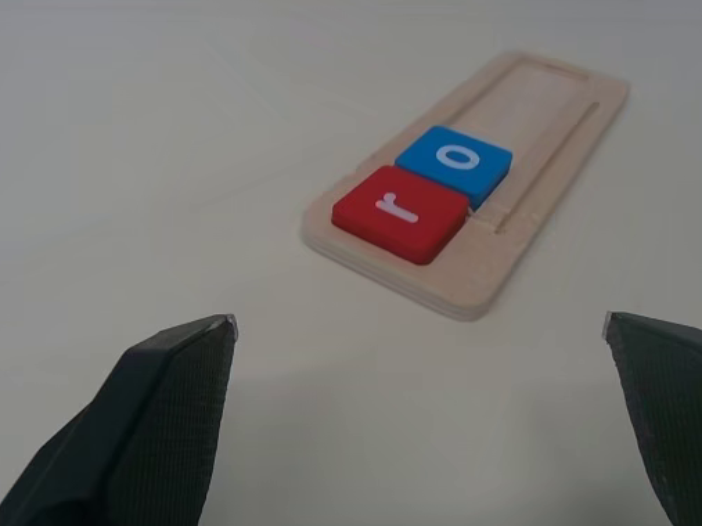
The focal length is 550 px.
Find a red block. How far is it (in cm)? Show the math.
Position in the image: (398, 209)
Endpoints: (353, 188), (453, 236)
Span in pixels = √((453 - 353)² + (236 - 188)²) = 111 px
Real span ≈ 3.4 cm
Distance = focal length × real span / span in pixels = 550 × 3.4 / 111 = 16.8 cm
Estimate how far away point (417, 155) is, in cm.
18.1
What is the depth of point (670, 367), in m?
0.083
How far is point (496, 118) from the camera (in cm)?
22.2
